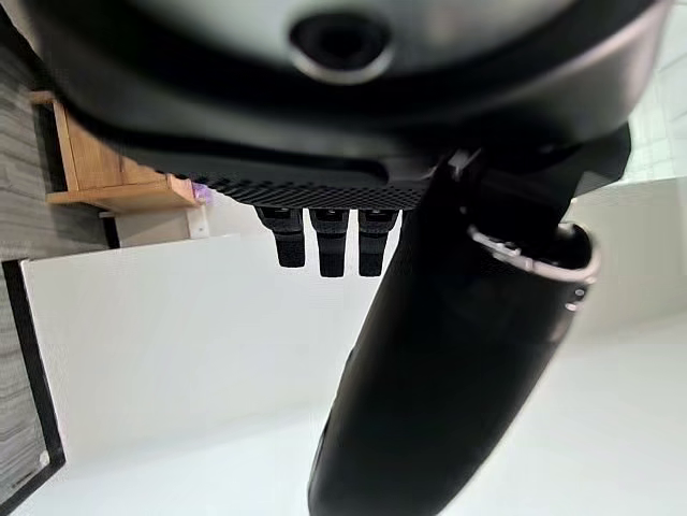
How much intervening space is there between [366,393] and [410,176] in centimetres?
5.2

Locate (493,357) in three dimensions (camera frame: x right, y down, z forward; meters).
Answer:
(0.026, 0.017, 0.063)

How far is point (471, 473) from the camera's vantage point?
0.269 ft

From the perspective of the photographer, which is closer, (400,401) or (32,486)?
(400,401)

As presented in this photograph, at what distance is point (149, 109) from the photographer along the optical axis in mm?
50

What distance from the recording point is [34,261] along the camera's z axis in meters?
0.962

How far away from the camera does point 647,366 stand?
3.148 feet

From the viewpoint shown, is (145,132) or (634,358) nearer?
(145,132)

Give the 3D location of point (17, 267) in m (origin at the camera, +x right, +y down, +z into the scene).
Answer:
(-1.015, -0.012, 0.954)

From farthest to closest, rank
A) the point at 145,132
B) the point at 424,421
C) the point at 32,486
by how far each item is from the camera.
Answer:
1. the point at 32,486
2. the point at 424,421
3. the point at 145,132

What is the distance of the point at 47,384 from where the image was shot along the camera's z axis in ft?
3.213

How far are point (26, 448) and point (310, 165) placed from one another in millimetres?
1383

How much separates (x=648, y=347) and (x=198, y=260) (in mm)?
1460

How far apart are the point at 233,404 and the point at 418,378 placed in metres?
1.130

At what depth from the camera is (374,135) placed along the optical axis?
0.184 ft

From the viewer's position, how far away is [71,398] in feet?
3.278

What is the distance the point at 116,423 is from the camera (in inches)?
39.99

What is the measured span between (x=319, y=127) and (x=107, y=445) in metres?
1.360

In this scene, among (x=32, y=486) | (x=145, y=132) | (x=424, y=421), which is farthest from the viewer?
(x=32, y=486)

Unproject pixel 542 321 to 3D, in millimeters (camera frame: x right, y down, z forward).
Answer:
(33, 9, 59)

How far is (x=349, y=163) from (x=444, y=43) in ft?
0.080

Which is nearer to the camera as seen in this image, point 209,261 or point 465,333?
point 465,333

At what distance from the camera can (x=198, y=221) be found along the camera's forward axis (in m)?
1.474
